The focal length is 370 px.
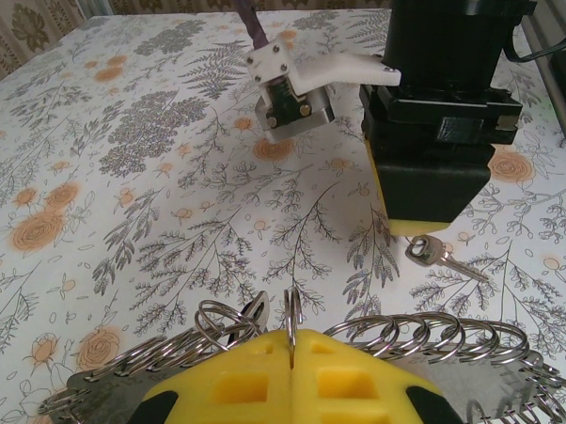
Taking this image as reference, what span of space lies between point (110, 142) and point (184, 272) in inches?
8.12

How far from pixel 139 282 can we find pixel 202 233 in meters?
0.059

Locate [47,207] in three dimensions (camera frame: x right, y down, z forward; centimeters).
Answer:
(-21.6, -0.4, 33.3)

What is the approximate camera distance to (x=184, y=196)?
1.053 feet

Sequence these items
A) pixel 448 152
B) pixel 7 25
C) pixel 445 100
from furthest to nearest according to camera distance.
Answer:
pixel 7 25
pixel 448 152
pixel 445 100

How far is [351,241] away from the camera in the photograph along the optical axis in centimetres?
26.9

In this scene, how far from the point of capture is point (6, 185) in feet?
1.189

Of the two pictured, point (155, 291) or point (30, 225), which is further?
point (30, 225)

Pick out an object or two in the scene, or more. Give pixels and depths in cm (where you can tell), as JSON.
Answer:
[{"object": "silver key", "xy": [438, 257], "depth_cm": 24.5}, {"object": "keyring", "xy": [432, 337]}]

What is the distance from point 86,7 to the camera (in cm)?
70.1

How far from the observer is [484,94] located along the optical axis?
17.5 centimetres

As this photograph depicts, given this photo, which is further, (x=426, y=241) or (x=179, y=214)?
(x=179, y=214)

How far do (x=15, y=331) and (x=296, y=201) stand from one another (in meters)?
0.222

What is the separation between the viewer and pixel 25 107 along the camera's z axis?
1.540 feet

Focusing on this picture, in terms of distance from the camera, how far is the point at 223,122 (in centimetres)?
39.3

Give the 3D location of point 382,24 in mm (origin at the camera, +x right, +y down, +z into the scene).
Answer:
(140, -264, 513)

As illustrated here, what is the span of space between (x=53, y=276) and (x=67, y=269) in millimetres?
11

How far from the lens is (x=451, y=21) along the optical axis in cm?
16.2
